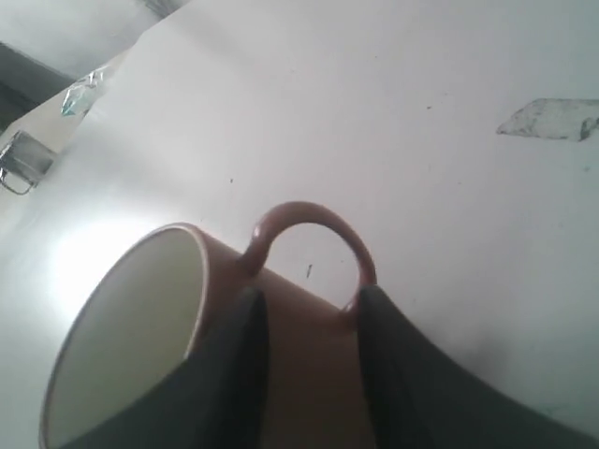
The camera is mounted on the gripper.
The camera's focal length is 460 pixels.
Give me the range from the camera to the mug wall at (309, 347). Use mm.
That's 130 millimetres.

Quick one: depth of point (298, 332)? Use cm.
About 13.0 centimetres from the camera.

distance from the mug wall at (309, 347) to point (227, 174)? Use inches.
About 10.0 inches.

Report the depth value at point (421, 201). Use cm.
I'd estimate 22.1 centimetres.

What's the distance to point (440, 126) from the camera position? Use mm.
Somewhere near 240 millimetres.

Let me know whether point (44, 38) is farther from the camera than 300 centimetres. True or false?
False

